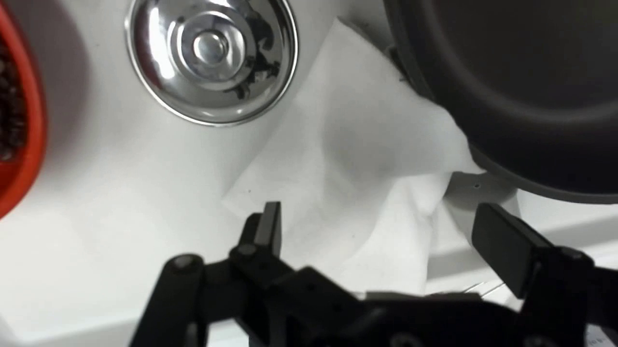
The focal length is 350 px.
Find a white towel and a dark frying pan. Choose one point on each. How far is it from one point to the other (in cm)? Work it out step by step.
White towel: at (367, 140), depth ≈ 21.8 cm
Dark frying pan: at (530, 63), depth ≈ 22.0 cm
Offset across the image ≈ 11.2 cm
Depth offset = 22.0 − 21.8 = 0.2 cm
Distance = √(offset across the image² + depth offset²) = √(11.2² + 0.2²) = 11.2 cm
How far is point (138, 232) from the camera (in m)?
0.241
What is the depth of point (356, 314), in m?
0.082
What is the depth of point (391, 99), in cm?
20.5
